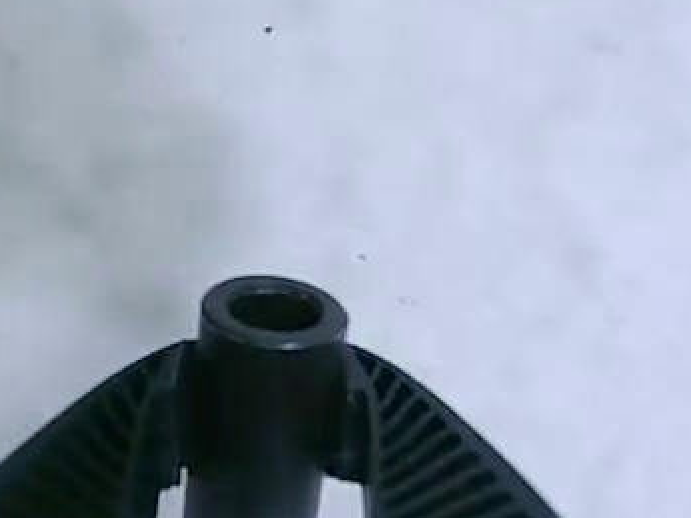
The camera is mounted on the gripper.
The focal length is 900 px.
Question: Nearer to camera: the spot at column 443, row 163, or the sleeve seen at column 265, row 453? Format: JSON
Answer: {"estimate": "sleeve seen at column 265, row 453"}

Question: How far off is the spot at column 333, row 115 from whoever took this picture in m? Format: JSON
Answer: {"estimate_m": 0.134}

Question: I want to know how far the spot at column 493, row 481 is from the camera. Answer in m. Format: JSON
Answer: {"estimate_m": 0.100}

